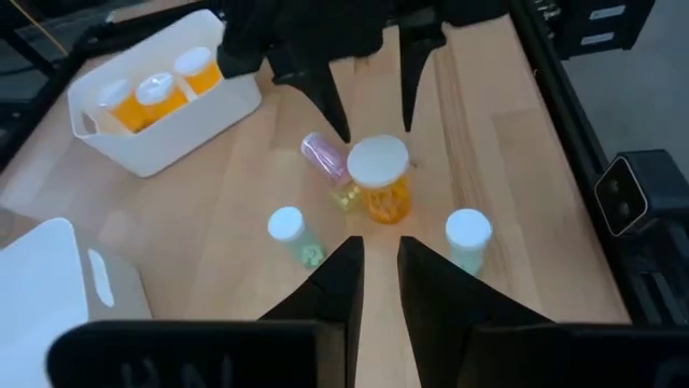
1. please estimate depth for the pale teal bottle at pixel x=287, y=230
approximately 24.7 cm
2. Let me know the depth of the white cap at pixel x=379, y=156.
approximately 25.8 cm
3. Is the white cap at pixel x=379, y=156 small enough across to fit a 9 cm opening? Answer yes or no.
yes
